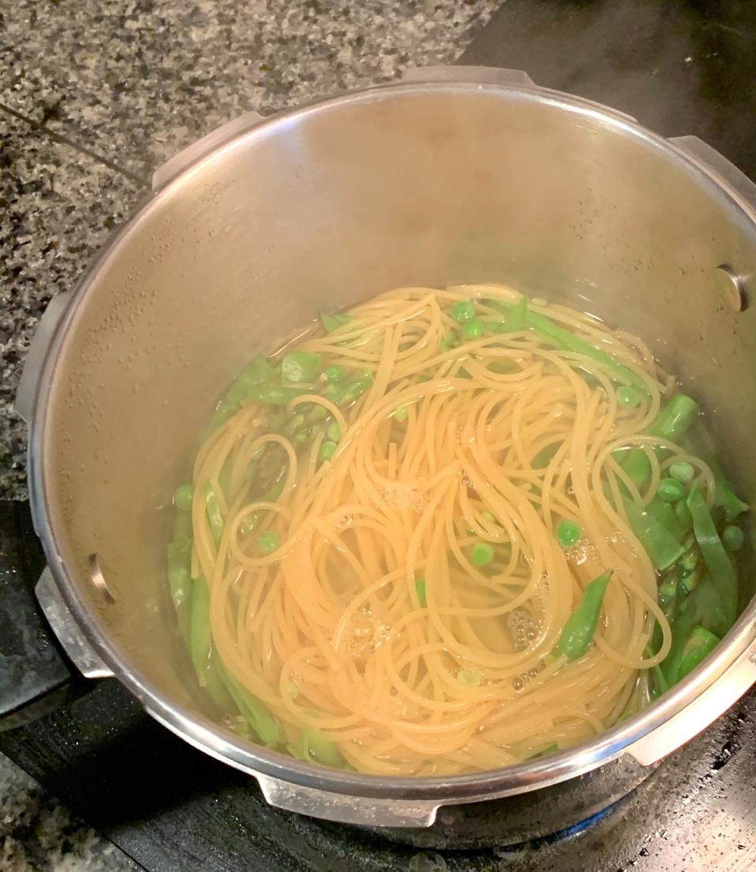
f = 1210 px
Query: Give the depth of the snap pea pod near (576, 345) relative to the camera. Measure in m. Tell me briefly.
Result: Maybe 0.469 m.
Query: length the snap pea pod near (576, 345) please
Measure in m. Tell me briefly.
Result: Maybe 0.070 m.
